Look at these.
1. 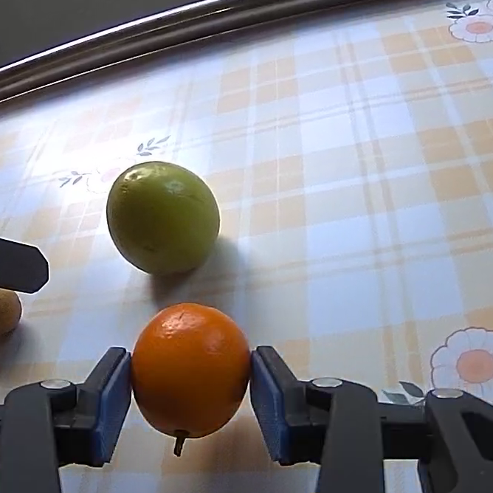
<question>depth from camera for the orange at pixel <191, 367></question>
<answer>0.125m</answer>
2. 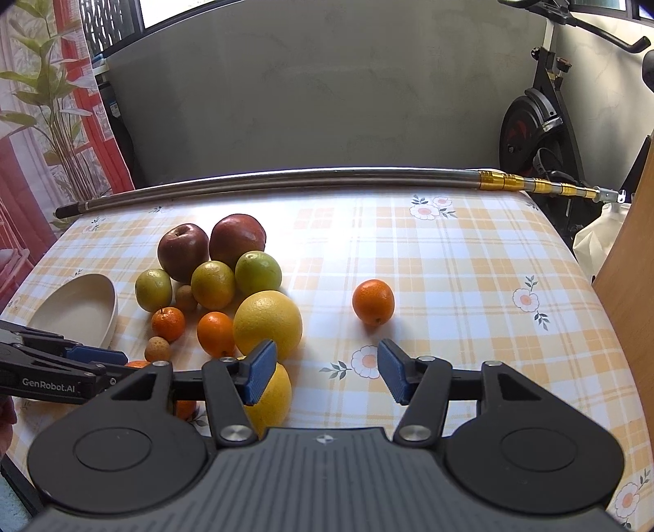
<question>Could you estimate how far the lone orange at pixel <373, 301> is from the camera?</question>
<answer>0.245m</answer>
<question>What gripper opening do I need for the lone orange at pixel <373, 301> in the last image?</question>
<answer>0.036m</answer>
